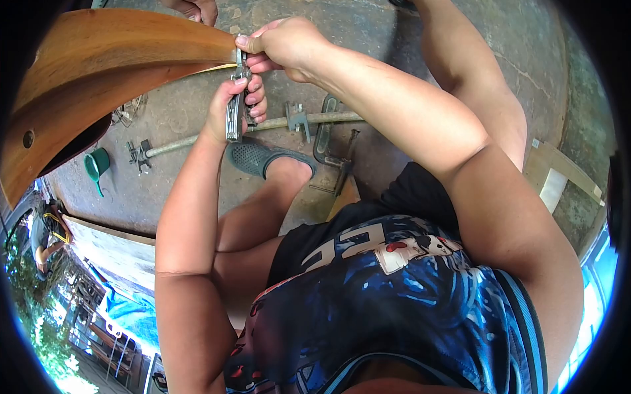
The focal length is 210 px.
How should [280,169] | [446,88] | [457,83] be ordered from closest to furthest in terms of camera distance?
[457,83] < [446,88] < [280,169]

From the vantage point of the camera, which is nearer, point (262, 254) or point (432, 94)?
point (432, 94)

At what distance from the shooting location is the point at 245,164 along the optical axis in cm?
59.1

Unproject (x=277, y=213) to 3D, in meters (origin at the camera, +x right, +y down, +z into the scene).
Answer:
(-0.090, 0.040, 0.481)

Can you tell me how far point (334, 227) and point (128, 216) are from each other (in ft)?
4.06

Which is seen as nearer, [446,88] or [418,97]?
[418,97]

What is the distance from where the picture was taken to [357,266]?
18.4cm

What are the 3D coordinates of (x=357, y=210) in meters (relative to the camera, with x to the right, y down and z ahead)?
(0.088, 0.027, 0.423)

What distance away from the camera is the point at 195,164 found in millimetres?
252

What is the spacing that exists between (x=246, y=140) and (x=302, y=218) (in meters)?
0.35

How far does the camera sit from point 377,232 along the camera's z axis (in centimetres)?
27.0

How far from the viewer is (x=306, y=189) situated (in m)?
0.71

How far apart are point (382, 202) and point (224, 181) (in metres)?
0.55

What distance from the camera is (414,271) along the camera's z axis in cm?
15.2

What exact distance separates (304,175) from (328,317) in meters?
0.46

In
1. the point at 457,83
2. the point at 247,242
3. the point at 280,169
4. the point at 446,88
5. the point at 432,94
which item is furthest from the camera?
the point at 280,169

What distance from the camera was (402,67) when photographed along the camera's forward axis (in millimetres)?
467

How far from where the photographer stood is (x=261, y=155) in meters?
0.56

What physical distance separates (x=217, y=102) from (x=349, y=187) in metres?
0.47

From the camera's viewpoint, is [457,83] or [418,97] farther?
[457,83]

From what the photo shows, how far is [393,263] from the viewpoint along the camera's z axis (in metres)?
0.17

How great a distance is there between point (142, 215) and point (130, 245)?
0.727 ft

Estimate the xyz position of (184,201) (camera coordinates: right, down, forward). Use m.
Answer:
(-0.182, 0.005, 0.244)
